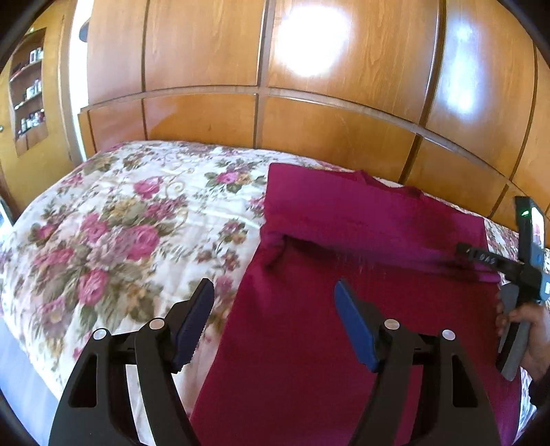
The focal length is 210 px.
depth check: the spot at pixel (337, 345) beyond the spot at pixel (221, 272)?
Answer: No
How far from the camera would you say the spot at pixel (404, 311) is (millimeters)?
Answer: 180 mm
Tell me the distance between the camera and the spot at pixel (416, 299). [millimeters]
Answer: 190 mm
Tell me if the spot at pixel (170, 223) is farther away than the spot at pixel (127, 86).
Answer: No
Estimate the camera's range to the spot at pixel (380, 157). [millimeters]
Answer: 452 mm
How far is it from the spot at pixel (416, 299) over to the spot at pixel (404, 311) (millimeters)?
Answer: 27 mm
How far do you reckon the spot at pixel (127, 86) is from the spot at pixel (221, 272) (millimeters)?
Answer: 687 mm
